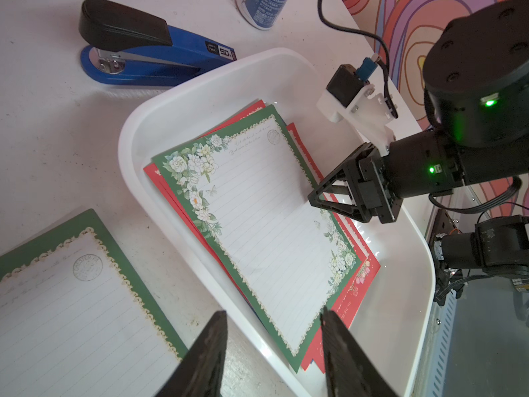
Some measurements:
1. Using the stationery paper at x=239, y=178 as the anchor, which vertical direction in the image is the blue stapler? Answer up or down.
up
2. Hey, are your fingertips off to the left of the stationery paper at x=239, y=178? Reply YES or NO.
NO
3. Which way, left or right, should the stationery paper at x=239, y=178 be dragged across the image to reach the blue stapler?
left
